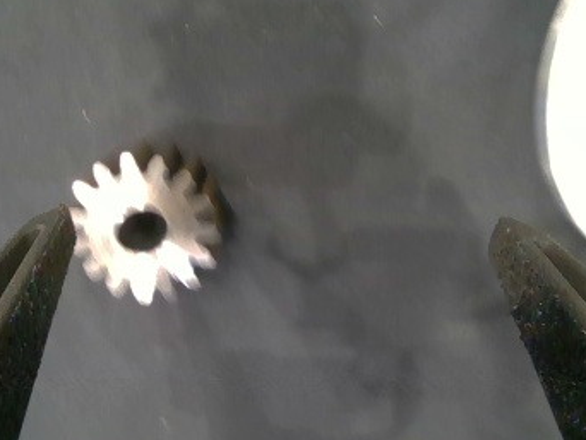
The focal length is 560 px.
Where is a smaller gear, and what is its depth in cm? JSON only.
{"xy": [144, 225], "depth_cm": 16.3}
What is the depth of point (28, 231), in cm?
11.2
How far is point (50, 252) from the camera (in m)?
0.109
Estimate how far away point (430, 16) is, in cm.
16.1
